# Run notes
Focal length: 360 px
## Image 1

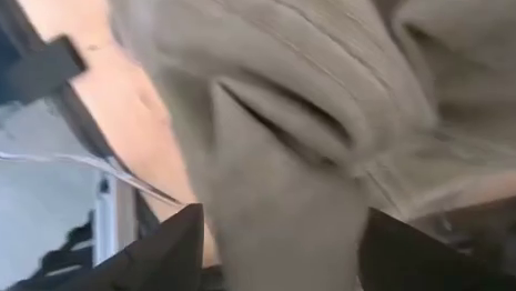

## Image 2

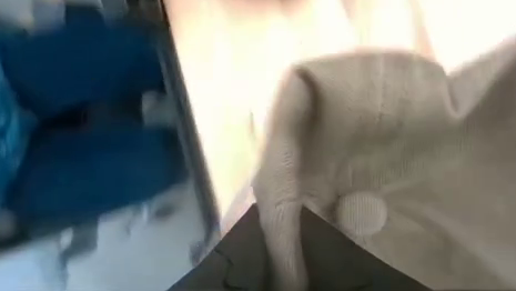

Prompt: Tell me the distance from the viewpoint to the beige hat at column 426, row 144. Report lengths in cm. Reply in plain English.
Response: Around 18.6 cm.

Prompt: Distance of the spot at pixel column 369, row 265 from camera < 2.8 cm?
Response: No

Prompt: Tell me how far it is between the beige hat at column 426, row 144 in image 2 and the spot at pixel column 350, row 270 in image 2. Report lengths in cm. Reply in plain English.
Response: ~14.2 cm

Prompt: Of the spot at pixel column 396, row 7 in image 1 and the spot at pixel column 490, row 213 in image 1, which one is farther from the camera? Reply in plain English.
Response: That would be the spot at pixel column 490, row 213 in image 1.

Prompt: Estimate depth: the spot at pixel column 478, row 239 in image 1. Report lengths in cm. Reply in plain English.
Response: Looks like 21.7 cm.

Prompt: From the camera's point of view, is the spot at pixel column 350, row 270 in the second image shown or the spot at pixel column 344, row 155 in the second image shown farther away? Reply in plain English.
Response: That's the spot at pixel column 344, row 155 in the second image shown.

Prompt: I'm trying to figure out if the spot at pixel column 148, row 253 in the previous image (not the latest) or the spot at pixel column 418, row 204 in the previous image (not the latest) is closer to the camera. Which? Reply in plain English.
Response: The spot at pixel column 148, row 253 in the previous image (not the latest) is the nearer one.

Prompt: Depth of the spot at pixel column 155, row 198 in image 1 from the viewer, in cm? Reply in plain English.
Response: I'd say 25.1 cm.

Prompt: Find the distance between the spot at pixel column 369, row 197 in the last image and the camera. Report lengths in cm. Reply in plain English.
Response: 18.5 cm, roughly.

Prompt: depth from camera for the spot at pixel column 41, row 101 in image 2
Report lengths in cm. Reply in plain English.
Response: Roughly 63.1 cm from the viewpoint.

